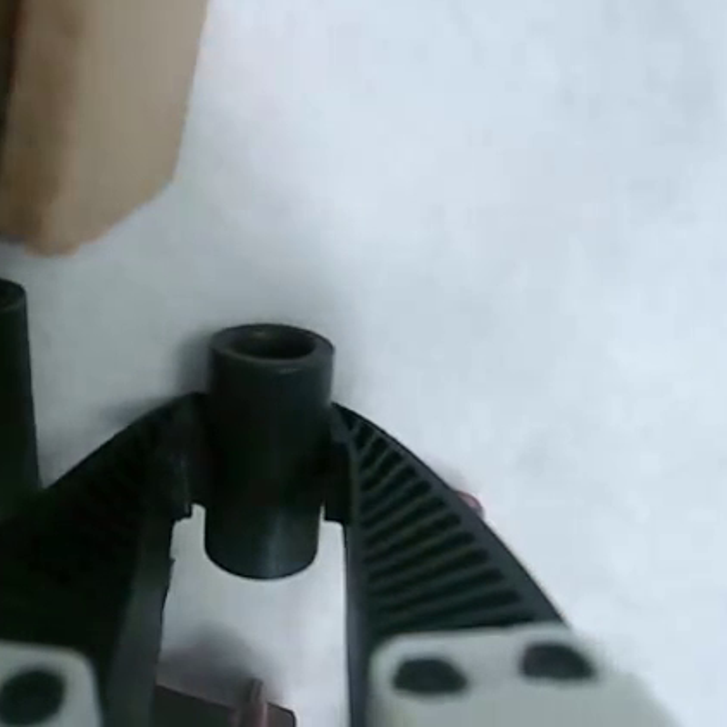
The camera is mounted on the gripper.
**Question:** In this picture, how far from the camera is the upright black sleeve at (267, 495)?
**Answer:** roughly 12.4 cm

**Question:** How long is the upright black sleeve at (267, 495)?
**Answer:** roughly 4.3 cm

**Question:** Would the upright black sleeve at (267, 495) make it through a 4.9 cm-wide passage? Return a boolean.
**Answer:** true

